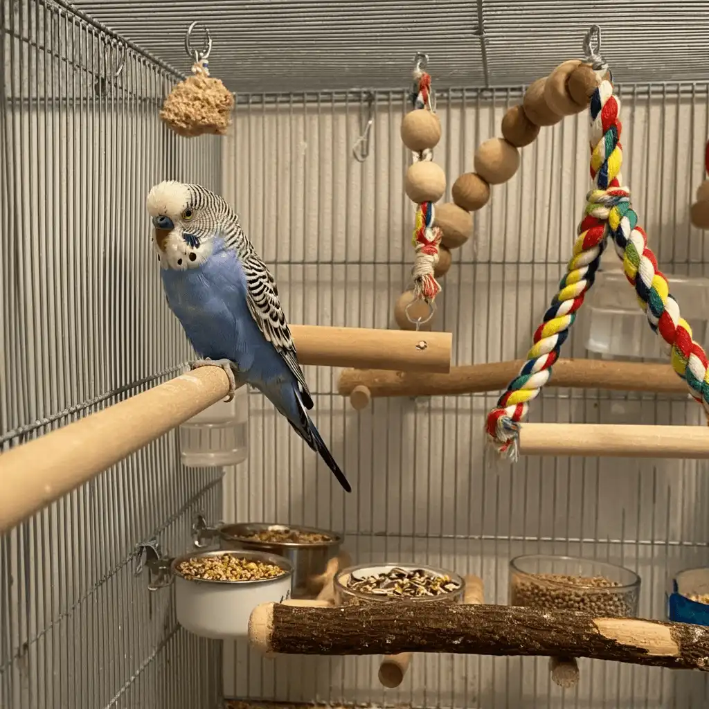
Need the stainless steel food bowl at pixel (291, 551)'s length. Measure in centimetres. 8.7 centimeters end to end.
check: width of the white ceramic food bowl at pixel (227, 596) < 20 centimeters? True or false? true
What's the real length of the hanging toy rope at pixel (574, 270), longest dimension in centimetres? Around 28.4 centimeters, longest side.
